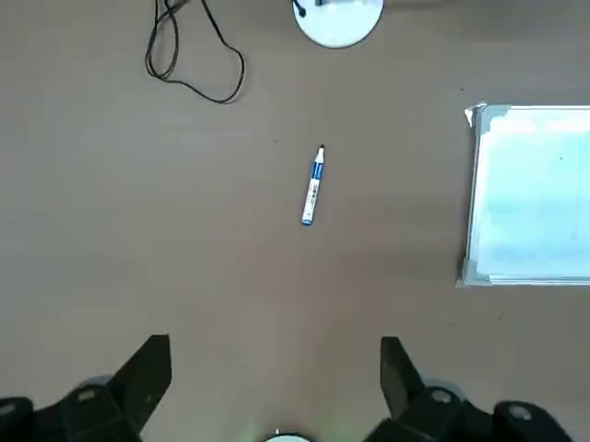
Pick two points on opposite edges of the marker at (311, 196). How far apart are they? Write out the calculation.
Physical size ~ 13.6 cm
Endpoints: (306, 225), (322, 145)
Apparent size = sqrt((322 - 306)**2 + (225 - 145)**2) = 82 px
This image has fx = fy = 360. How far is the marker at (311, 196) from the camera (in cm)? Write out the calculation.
Depth = focal length * physical size / apparent size = 360 * 13.6 / 82 = 59.7 cm
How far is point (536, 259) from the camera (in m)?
0.60
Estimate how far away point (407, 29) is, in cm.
55.6
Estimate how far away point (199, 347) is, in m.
0.67
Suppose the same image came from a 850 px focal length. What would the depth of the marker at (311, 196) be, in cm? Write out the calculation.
Depth = focal length * physical size / apparent size = 850 * 13.6 / 82 = 141.0 cm
